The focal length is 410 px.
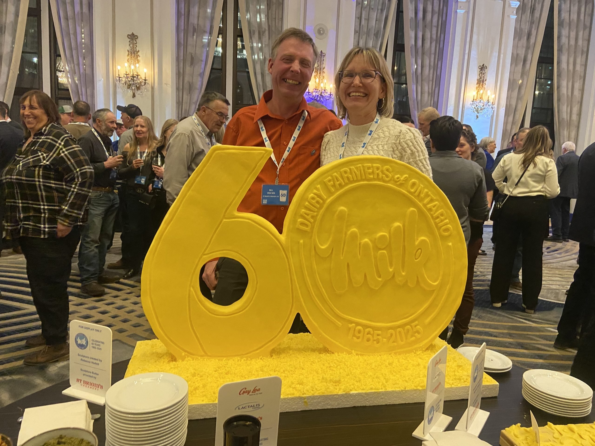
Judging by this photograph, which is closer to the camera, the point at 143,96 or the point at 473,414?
the point at 473,414

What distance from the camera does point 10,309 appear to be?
3352 mm

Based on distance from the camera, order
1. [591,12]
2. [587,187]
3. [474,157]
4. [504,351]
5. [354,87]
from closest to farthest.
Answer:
[354,87] < [587,187] < [504,351] < [474,157] < [591,12]

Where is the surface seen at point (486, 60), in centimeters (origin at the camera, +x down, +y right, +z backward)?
(-340, 396, -860)

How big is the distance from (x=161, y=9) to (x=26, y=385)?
23.1 feet

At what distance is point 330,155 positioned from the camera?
1543mm

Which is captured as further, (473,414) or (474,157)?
(474,157)

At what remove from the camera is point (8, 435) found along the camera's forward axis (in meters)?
0.98

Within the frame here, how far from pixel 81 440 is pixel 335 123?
4.45ft

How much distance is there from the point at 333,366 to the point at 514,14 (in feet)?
32.2

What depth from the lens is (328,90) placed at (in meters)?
7.95

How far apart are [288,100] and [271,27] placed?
7.30 meters

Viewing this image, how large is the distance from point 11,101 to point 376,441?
351 inches

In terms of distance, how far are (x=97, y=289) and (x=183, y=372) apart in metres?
2.94

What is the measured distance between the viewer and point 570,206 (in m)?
7.05

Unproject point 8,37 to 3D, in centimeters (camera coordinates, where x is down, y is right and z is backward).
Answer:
(-328, -511, -727)

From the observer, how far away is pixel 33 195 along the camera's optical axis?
2.38m

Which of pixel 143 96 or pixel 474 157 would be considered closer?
pixel 474 157

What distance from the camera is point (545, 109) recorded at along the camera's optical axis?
31.4ft

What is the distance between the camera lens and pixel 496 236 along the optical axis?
397 centimetres

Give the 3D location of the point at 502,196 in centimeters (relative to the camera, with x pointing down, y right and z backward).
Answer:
(-27, 206, -413)

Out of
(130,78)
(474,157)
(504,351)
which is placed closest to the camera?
(504,351)

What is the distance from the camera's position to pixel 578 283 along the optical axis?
2.74 meters
